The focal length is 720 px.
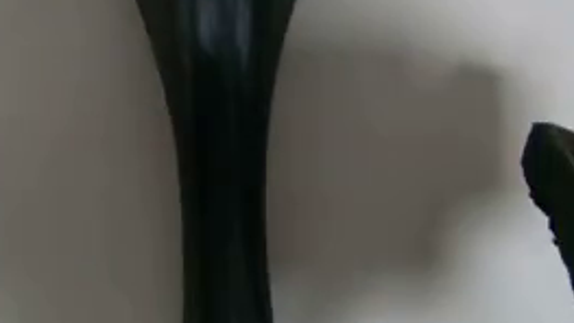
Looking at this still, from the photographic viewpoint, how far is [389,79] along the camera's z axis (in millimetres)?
152

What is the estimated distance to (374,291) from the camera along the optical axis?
158mm

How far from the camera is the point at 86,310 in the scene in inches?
5.88

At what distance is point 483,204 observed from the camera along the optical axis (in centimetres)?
15.8

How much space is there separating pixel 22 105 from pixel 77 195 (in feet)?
0.07

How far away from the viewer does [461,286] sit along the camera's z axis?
161 mm

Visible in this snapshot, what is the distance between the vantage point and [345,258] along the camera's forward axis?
0.512ft

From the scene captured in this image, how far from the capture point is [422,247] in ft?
0.52

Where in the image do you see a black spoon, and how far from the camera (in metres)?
(223,138), 0.130 metres

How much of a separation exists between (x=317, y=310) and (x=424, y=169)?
0.125 feet

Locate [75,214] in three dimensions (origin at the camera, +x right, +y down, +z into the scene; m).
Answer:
(-0.045, 0.011, 0.147)

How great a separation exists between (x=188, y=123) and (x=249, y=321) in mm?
40

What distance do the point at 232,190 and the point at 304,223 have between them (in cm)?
2.6

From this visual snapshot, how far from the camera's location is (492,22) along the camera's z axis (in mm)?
153

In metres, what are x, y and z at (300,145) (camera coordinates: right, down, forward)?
(0.002, -0.003, 0.151)
